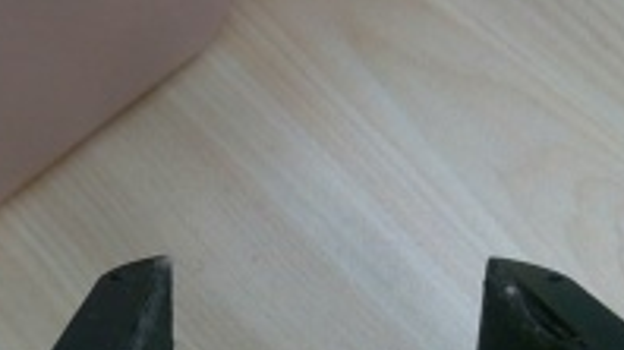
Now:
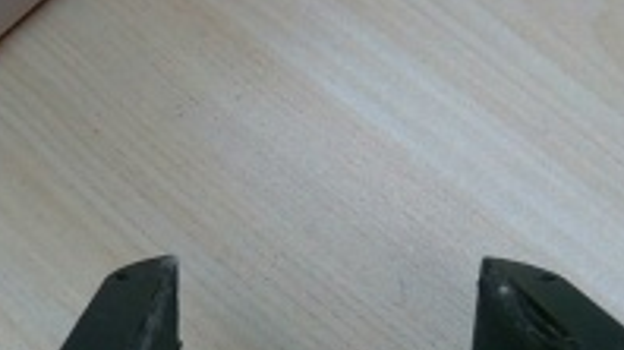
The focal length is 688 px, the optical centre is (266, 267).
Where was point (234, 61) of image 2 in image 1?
[253, 222]
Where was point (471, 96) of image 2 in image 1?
[457, 281]
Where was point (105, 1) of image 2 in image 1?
[139, 146]
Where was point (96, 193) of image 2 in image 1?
hidden
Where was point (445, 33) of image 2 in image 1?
[441, 218]
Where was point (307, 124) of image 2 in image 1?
[313, 292]
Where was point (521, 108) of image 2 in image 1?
hidden
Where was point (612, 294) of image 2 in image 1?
out of view
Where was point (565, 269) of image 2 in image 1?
out of view
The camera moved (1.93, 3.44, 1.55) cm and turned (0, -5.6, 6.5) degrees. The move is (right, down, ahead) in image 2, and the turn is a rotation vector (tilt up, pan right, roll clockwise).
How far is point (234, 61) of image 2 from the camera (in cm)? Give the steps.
In image 1: (253, 222)
Lens distortion: small
Without the rotation = (253, 222) rotated by (0, 5.6, -6.5) degrees = (315, 220)
Disparity in y = 220 - 61 = 159 px
Pixels from centre = 220 - 267 = -47 px
Depth = (focal length × move down - pixels from centre × move ahead) / disparity = (688 × 3.44 - (-47) × 1.55) / 159 = (2366.72 - (-72.85)) / 159 = 2439.57 / 159 = 15.3 cm
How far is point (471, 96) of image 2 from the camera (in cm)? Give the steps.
In image 1: (457, 281)
Lens distortion: small
Without the rotation = (457, 281) rotated by (0, 5.6, -6.5) degrees = (532, 255)
Disparity in y = 255 - 96 = 159 px
Pixels from centre = 255 - 267 = -12 px
Depth = (focal length × move down - pixels from centre × move ahead) / disparity = (688 × 3.44 - (-12) × 1.55) / 159 = (2366.72 - (-18.6)) / 159 = 2385.32 / 159 = 15.0 cm
